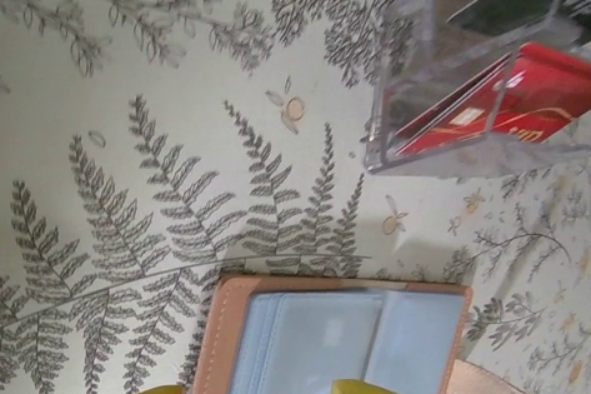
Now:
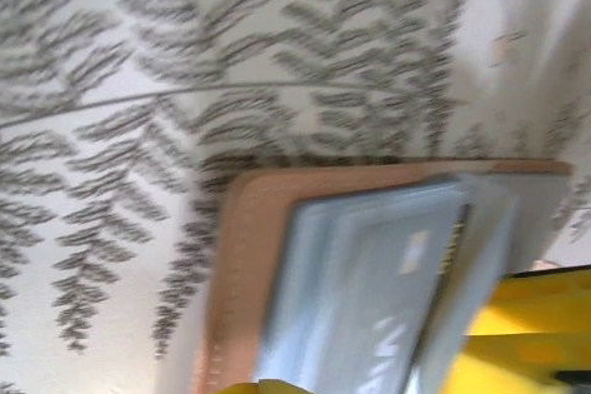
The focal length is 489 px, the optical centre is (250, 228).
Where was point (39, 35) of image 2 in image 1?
[131, 247]
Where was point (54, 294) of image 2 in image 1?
[124, 371]
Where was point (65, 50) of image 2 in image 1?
[141, 252]
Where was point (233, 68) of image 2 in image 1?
[221, 252]
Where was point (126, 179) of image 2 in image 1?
[164, 310]
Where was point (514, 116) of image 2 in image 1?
[411, 262]
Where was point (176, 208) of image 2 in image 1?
[189, 325]
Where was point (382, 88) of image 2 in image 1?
[310, 254]
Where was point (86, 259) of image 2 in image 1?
[141, 352]
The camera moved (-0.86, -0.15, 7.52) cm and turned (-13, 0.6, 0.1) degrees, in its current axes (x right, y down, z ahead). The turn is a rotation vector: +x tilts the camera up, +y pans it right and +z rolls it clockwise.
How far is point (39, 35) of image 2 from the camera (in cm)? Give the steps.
Match in image 1: (131, 247)
Lens distortion: small
Without the rotation = (131, 247) rotated by (13, -0.6, -0.1) degrees = (123, 135)
Disparity in y = 135 - 35 = 100 px
Pixels from centre = 135 - 228 = -93 px
Depth = (focal length * move down - pixels from centre * move ahead) / disparity = (489 * (-0.15) - (-93) * 7.52) / 100 = (-73.35 - (-699.36)) / 100 = 626.01 / 100 = 6.3 cm
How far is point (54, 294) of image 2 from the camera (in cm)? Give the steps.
Match in image 1: (124, 371)
Lens distortion: small
Without the rotation = (124, 371) rotated by (13, -0.6, -0.1) degrees = (124, 257)
Disparity in x = 124 - 54 = 70 px
Pixels from centre = 124 - 250 = -126 px
Depth = (focal length * move right - pixels from centre * move ahead) / disparity = (489 * (-0.86) - (-126) * 7.52) / 70 = (-420.54 - (-947.52)) / 70 = 526.98 / 70 = 7.5 cm
